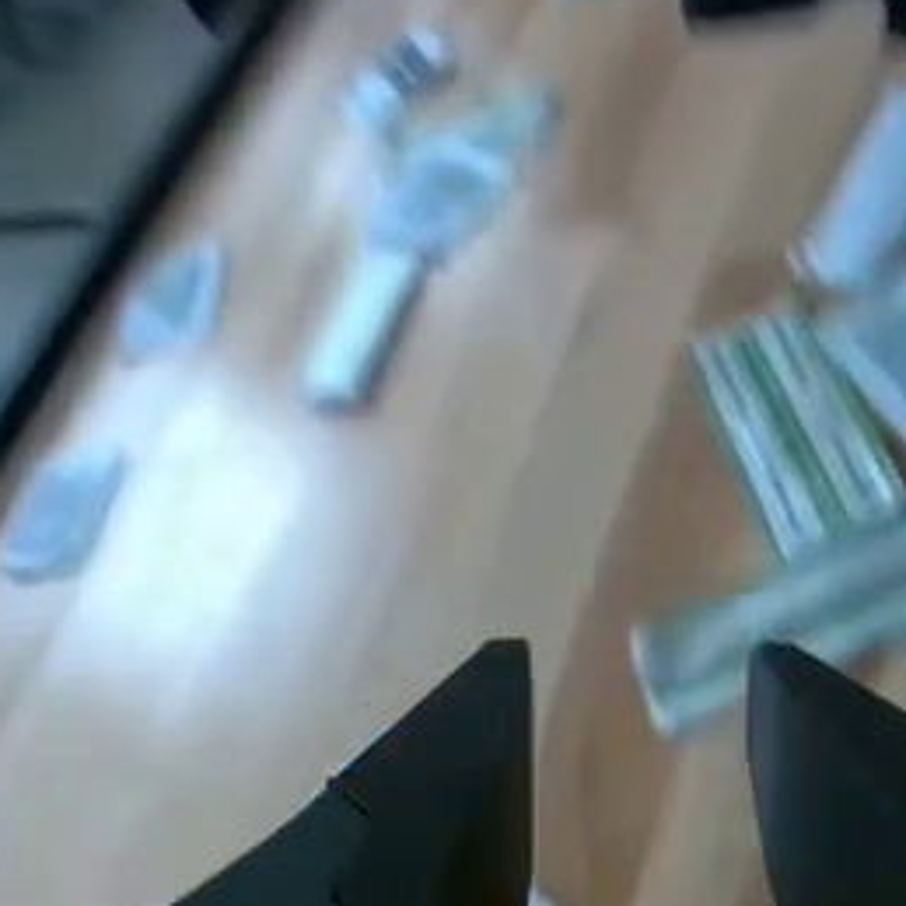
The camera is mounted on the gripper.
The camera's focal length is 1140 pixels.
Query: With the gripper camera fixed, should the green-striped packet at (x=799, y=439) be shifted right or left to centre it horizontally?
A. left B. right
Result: A
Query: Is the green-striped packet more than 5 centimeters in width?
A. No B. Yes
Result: A
